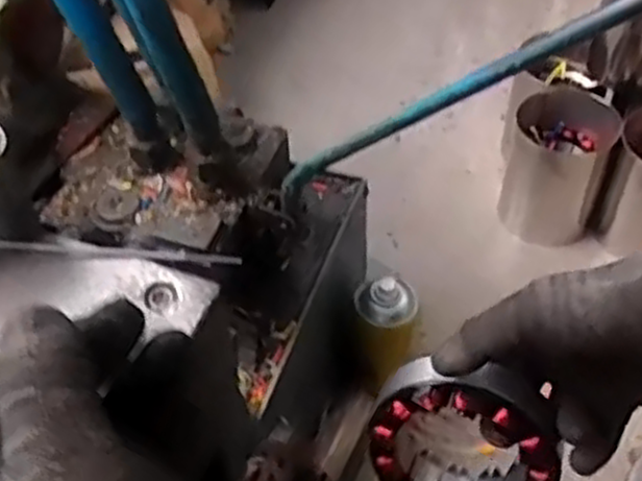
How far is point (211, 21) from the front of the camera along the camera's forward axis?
1.314 metres

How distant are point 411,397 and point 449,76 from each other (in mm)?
930

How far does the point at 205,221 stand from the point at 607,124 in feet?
2.007

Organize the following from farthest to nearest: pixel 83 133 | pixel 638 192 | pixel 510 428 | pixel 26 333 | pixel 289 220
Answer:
pixel 638 192 > pixel 83 133 > pixel 289 220 > pixel 510 428 > pixel 26 333

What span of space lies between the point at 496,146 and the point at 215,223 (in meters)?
0.656

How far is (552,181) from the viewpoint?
3.304ft

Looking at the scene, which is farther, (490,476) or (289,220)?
(289,220)

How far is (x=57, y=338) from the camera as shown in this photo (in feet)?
0.739

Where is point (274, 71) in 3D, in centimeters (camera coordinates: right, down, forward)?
(-7.7, -27.8, 133.6)

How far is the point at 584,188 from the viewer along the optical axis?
1019mm

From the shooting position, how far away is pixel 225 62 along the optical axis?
1.339 meters

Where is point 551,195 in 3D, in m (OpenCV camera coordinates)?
(0.288, -0.056, 1.026)

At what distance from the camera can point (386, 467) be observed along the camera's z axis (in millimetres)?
517

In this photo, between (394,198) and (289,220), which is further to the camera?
(394,198)

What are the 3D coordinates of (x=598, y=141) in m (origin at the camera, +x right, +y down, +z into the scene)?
(0.348, -0.124, 1.036)

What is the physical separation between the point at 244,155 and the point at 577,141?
550mm

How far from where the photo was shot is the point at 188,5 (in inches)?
49.44

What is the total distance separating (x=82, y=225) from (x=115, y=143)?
93 millimetres

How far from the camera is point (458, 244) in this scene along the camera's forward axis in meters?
1.079

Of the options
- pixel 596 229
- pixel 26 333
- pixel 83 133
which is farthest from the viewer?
pixel 596 229

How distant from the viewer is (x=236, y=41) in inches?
53.38

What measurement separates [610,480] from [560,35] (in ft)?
1.889

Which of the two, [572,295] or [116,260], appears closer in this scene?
[572,295]
